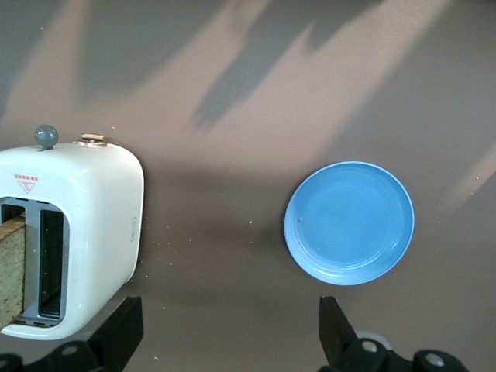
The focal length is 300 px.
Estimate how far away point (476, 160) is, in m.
0.465
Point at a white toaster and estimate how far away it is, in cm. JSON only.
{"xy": [94, 210], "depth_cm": 32.8}
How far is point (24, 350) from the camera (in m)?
0.537
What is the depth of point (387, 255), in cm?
47.8
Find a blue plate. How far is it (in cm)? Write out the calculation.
Pixel: (349, 222)
Edges: (284, 223), (414, 223)
Size in pixels = 414 - 284 = 130 px
True size ≈ 20.1 cm
Distance from the camera = focal length · true size / size in pixels = 300 · 20.1 / 130 = 46.4 cm
